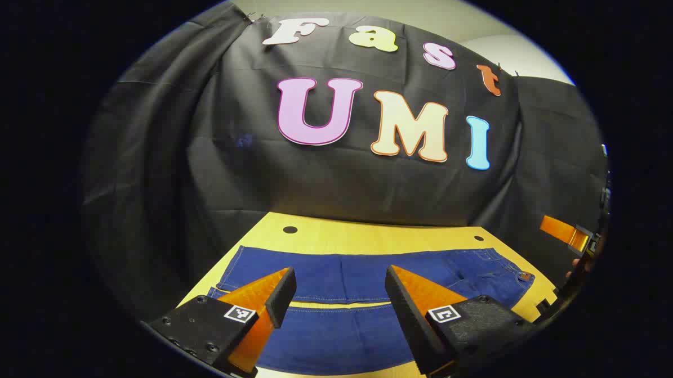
How far into the scene is the cuffs seen at [227, 282], counting from the camera, in m? No need to be exact.
0.29 metres
How far off is the spot at [308, 320] from whoever took this picture, in m? No need to be exact.
0.23 metres
What's the spatial distance between the table seen at [331, 234] and the spot at [298, 75], in m? No need to be exact.
0.67 metres
Depth ordering question: the spot at [252, 145] in front of the jeans seen at [370, 279] relative to the camera?
No
From the camera's point of view, which is nearer: the spot at [310, 316] or the spot at [480, 104]?
The spot at [310, 316]
